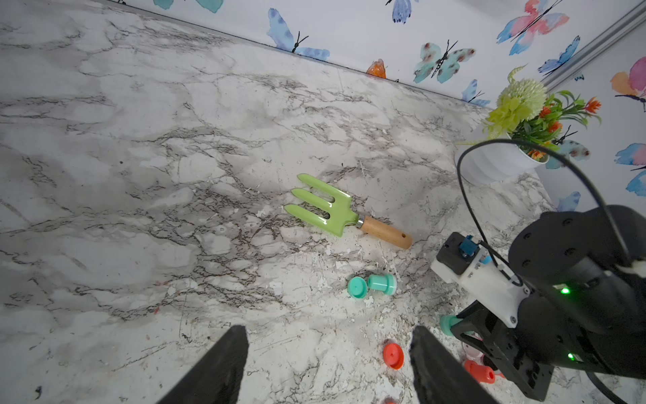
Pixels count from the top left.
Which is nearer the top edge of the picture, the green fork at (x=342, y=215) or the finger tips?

The green fork at (x=342, y=215)

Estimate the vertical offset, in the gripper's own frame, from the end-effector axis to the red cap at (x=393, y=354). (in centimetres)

Down 20.1 cm

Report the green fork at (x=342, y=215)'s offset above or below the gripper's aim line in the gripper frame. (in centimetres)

Down 7.4 cm

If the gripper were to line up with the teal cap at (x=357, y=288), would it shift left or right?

Right

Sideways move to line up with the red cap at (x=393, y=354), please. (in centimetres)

Right 8.6 cm

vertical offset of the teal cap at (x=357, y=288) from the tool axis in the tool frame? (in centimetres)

Down 14.1 cm

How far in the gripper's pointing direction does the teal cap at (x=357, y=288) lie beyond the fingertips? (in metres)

0.162 m

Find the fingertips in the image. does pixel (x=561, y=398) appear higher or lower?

Lower

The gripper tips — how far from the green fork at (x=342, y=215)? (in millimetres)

242 mm

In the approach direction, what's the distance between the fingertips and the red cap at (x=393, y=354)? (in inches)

4.6 in

